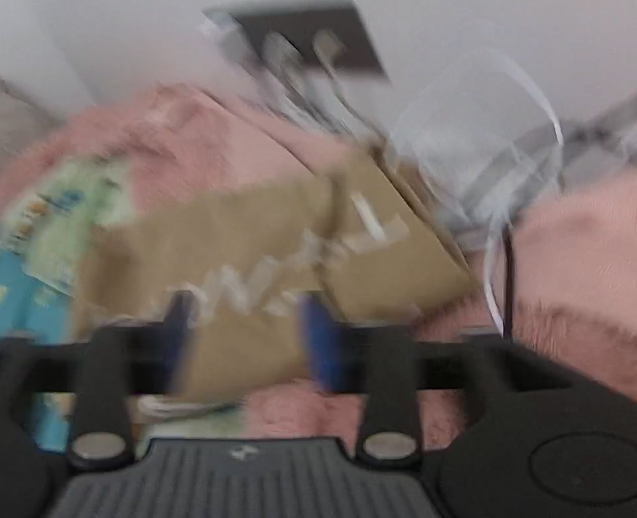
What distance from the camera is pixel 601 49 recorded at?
29.2 centimetres

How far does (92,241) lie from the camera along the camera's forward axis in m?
0.374

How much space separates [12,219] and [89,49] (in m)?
0.491

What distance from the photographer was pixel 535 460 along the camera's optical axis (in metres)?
0.057

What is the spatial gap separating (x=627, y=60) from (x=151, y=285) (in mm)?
374

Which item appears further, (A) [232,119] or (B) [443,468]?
(A) [232,119]

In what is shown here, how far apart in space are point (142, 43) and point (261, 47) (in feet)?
1.217

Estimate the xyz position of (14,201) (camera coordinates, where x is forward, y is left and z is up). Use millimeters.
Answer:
(819, 579, 97)

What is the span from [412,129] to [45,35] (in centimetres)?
123.9

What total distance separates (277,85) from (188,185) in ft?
0.700

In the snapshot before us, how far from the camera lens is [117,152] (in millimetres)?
626

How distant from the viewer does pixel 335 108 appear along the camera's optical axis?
556 millimetres

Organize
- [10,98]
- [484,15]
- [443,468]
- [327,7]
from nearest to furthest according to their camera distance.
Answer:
[443,468], [484,15], [327,7], [10,98]

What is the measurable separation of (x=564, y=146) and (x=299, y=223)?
0.755ft

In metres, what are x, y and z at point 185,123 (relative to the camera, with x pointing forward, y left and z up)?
(0.513, 0.144, 0.147)

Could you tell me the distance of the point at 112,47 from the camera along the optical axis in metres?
0.913

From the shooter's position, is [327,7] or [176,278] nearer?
[176,278]

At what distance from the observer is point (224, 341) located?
0.851ft

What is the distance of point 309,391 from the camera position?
0.737ft

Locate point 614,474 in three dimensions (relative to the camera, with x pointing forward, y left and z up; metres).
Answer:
(0.052, -0.039, -0.029)

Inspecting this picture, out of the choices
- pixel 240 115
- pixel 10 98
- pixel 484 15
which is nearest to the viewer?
pixel 484 15

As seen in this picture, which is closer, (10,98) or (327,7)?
(327,7)

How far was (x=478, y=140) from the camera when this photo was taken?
1.433 feet
